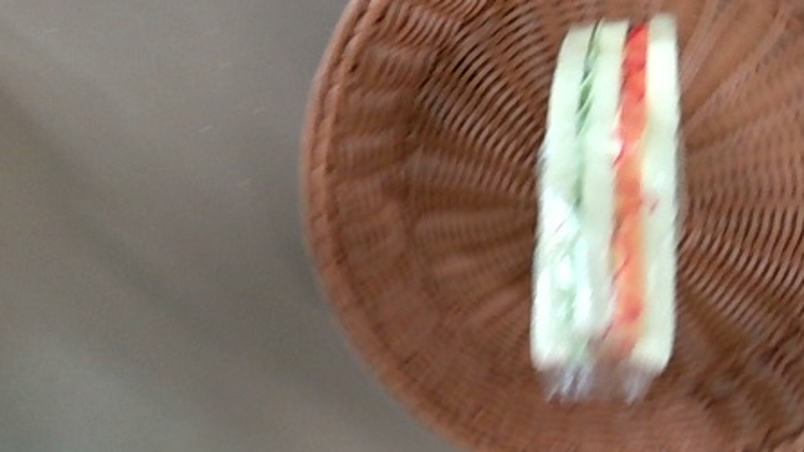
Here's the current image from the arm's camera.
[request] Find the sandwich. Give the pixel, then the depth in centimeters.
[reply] (606, 222), 25.9 cm
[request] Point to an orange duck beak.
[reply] orange duck beak not visible
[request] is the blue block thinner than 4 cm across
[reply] no blue block visible
